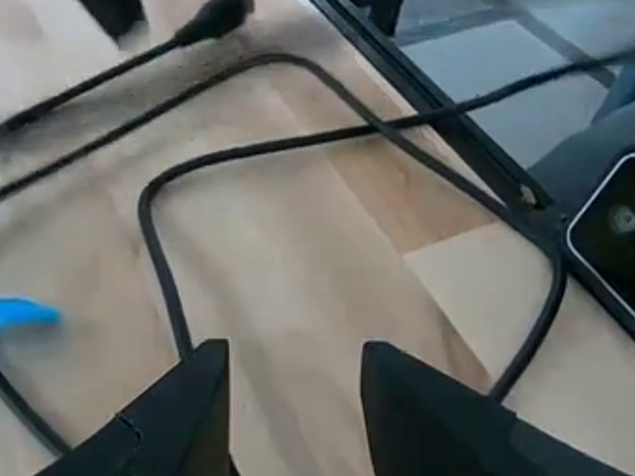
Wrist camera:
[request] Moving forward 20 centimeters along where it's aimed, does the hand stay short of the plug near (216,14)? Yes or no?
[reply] yes
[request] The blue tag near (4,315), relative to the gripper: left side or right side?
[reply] left
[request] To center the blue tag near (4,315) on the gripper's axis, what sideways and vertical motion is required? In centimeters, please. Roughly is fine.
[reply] left 9 centimeters, then down 3 centimeters
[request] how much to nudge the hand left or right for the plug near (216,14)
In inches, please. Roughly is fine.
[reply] left 1 inch
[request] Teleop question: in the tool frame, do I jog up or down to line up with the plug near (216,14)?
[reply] up
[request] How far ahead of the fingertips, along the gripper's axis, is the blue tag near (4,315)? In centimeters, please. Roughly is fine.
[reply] 8 centimeters
